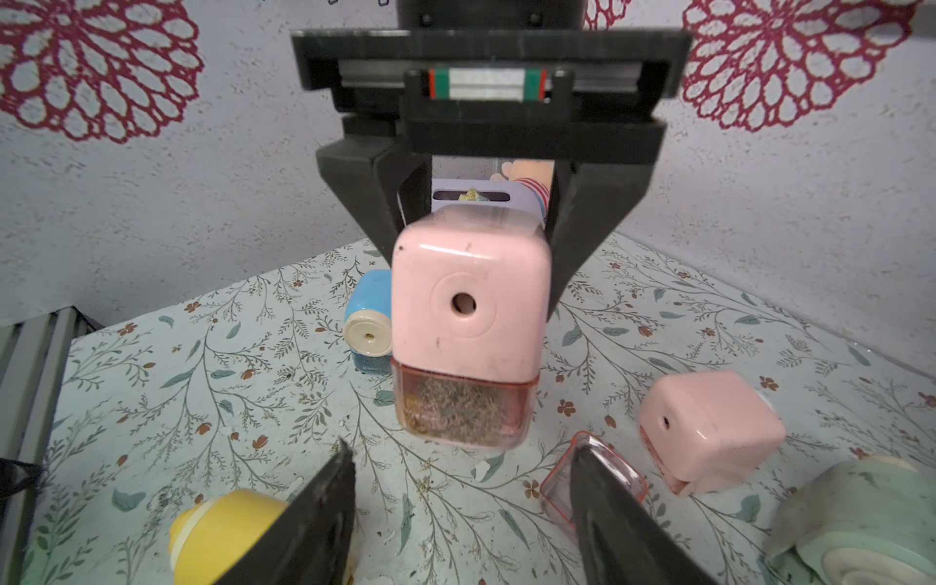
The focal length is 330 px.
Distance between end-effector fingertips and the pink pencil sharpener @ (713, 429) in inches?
I estimate 7.9 inches.

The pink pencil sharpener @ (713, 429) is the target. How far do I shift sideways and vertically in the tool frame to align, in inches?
Move 6.3 inches right and 3.3 inches down.

